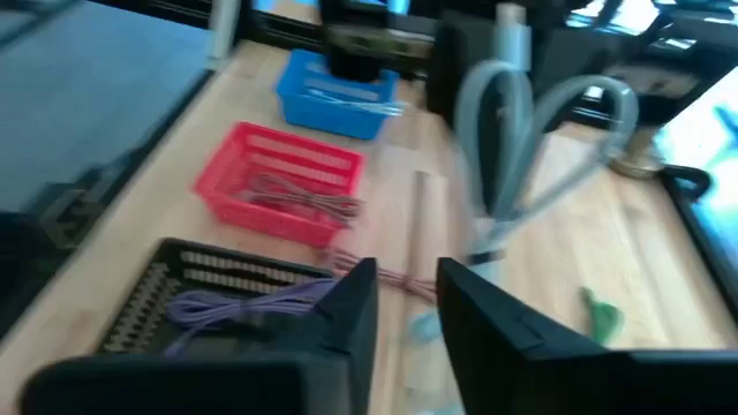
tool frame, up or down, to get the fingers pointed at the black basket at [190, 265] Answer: down
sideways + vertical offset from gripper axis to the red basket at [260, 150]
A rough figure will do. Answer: left: 15 cm, down: 4 cm
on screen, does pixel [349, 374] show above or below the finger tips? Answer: below
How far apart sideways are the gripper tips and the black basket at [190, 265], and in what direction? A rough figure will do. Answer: left: 18 cm
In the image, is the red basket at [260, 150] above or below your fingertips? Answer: above
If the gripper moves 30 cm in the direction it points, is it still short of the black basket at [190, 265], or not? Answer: no
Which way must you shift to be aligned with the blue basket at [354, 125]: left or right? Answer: left
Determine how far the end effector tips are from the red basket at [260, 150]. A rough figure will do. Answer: 38 cm
